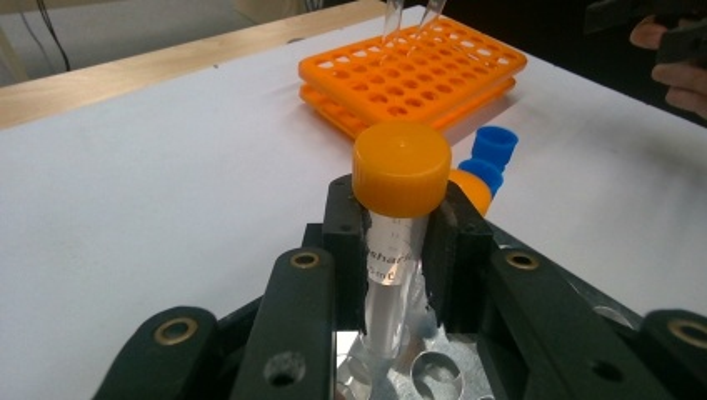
Measure the width of the blue cap at pixel <497, 140> from the image. Use cm. Tell me briefly.
1.4 centimeters or so.
Which is the closer of the two, the orange rack or the blue cap at pixel <497, 140>? Tell me briefly.
Closer: the blue cap
